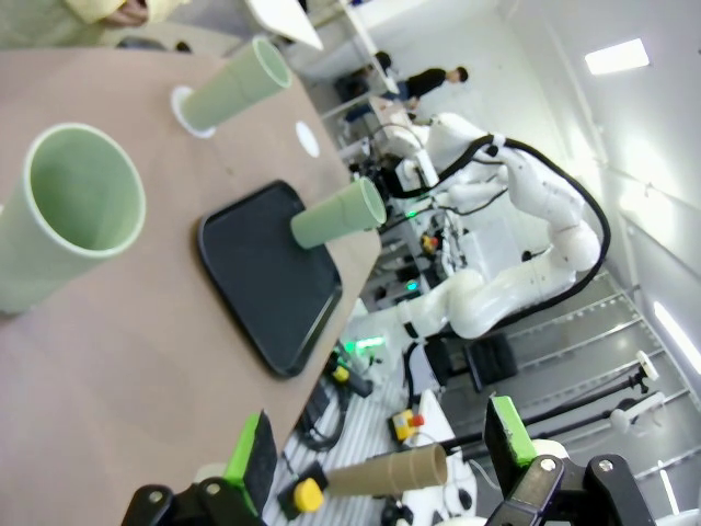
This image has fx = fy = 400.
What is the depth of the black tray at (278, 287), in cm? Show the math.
True size ≈ 26.2 cm
Opposite edges: (236, 202), (312, 348)
Apparent size = √((312 - 236)² + (348 - 202)²) = 165 px
Distance from the camera = focal length × true size / apparent size = 400 × 26.2 / 165 = 63.5 cm
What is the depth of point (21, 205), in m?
0.16
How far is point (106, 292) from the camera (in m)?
0.35
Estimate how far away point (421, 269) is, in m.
2.68
